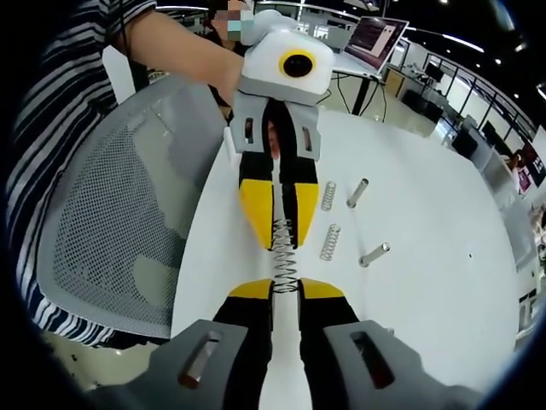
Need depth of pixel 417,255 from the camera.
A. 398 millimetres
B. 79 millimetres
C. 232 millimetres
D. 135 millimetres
C.
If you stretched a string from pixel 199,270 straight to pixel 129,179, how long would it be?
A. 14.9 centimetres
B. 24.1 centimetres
A.
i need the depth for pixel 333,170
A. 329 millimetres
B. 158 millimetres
A.
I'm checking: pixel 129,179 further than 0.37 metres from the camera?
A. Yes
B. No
B.
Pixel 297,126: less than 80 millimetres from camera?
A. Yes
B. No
B.
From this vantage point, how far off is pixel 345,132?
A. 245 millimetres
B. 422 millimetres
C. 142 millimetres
B.
